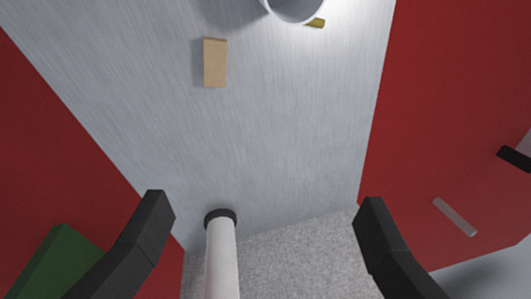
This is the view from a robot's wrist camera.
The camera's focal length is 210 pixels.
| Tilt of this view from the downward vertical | 38° |
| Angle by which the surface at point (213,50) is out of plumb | 90° |
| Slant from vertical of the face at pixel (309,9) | 7° |
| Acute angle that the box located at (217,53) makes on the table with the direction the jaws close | 82° |
